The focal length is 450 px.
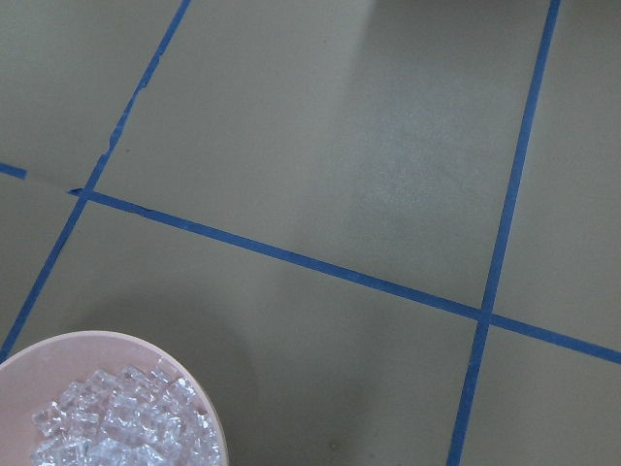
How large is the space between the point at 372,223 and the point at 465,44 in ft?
0.751

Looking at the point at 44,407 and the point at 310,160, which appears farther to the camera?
the point at 310,160

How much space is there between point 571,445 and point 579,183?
0.234m

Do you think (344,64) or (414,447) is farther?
(344,64)

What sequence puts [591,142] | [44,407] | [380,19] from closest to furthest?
[44,407], [591,142], [380,19]

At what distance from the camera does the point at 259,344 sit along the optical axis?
400mm

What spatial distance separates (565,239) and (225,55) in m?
0.394

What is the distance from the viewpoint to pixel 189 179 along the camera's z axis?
45.3 centimetres

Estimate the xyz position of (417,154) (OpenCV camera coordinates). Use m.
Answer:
(0.105, -0.076, 0.446)

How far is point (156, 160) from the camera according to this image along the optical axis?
46.1cm

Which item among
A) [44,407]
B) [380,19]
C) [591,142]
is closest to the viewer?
[44,407]

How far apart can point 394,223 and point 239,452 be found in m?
0.243

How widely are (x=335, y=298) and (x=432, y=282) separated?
8.9cm

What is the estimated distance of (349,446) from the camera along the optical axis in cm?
37.1

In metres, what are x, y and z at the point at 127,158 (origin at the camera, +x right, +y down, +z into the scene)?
(-0.190, -0.075, 0.464)

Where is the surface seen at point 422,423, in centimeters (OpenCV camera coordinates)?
(9.2, 16.0, 37.2)

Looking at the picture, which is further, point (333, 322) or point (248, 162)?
point (248, 162)

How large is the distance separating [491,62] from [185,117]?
0.328 metres

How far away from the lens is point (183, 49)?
50.2cm

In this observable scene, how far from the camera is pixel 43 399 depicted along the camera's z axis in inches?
14.13

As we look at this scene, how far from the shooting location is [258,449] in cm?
37.3

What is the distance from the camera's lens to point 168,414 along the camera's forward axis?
0.351 meters

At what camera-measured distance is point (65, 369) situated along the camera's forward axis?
35.0 centimetres
